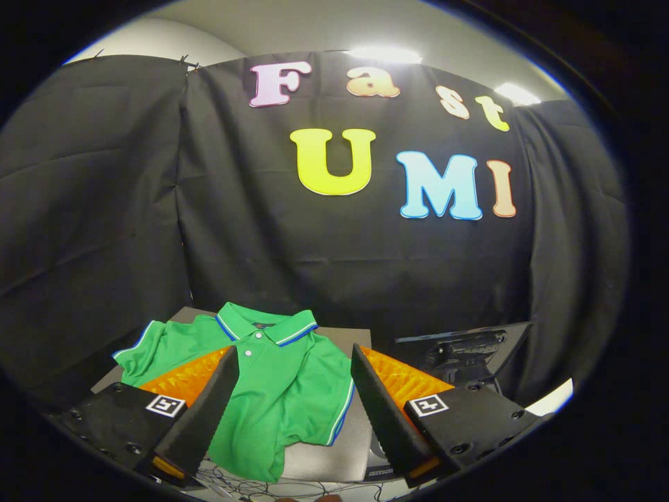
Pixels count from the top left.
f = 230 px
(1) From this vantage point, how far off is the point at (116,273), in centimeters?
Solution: It's 50.0 cm away.
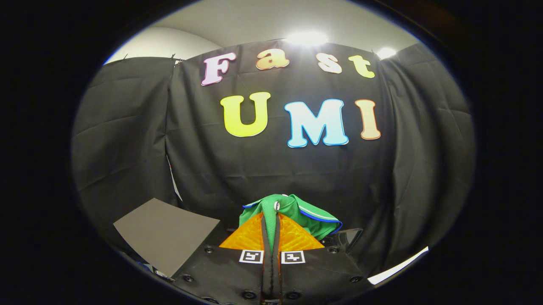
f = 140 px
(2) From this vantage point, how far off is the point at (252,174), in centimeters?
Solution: It's 86.4 cm away.
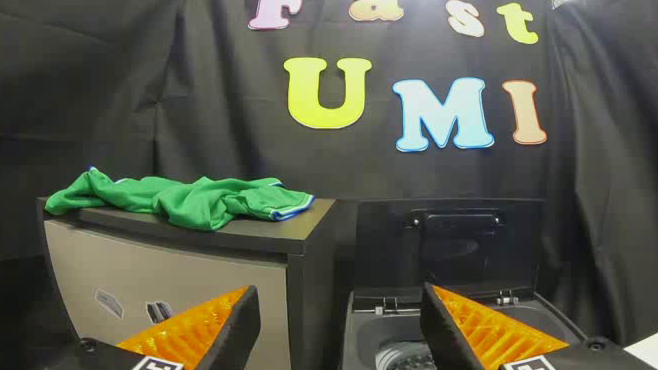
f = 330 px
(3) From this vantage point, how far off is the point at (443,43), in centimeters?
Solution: It's 112.2 cm away.
